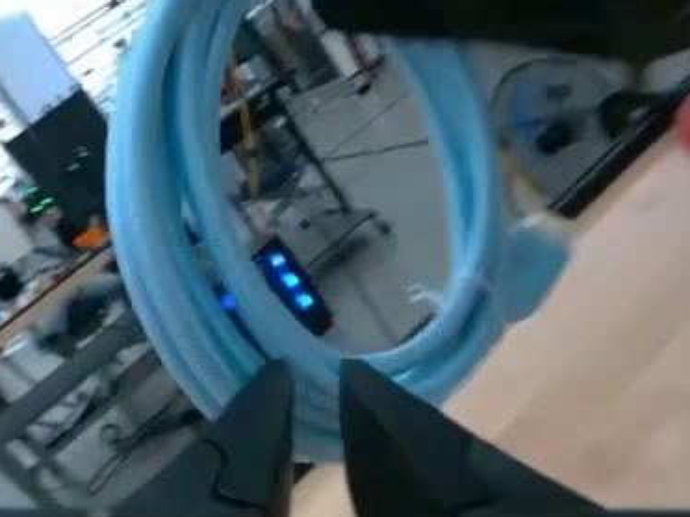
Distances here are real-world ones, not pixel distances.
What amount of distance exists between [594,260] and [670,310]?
97mm

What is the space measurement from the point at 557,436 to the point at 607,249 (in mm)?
200

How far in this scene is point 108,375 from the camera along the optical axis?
287.9 cm

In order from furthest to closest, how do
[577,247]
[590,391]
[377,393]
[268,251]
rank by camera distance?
[268,251]
[577,247]
[590,391]
[377,393]

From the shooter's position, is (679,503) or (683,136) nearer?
(679,503)

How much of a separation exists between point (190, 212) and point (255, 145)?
3.160 metres

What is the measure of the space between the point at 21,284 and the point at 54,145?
0.729 m

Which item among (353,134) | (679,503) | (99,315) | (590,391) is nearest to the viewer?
(679,503)

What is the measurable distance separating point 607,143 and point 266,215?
272.6 centimetres

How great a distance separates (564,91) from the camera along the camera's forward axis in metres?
2.317

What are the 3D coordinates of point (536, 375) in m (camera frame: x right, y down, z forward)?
(0.128, 0.080, 0.429)

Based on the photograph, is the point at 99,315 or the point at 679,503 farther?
the point at 99,315

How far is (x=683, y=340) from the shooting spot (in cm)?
39.1

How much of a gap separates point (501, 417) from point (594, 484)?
84 mm

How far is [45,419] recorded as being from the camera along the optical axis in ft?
8.924

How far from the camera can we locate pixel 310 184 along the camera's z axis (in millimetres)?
3397

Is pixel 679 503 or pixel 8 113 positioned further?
pixel 8 113

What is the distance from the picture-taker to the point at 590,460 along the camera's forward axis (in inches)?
13.68

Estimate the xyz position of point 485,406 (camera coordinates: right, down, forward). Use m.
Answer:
(0.093, 0.102, 0.426)

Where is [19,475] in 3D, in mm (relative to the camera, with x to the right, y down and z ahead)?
(-1409, 943, 2392)

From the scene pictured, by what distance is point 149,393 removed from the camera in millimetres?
2908

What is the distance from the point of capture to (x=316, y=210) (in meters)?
3.463

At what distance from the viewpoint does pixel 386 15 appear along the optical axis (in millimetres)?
154
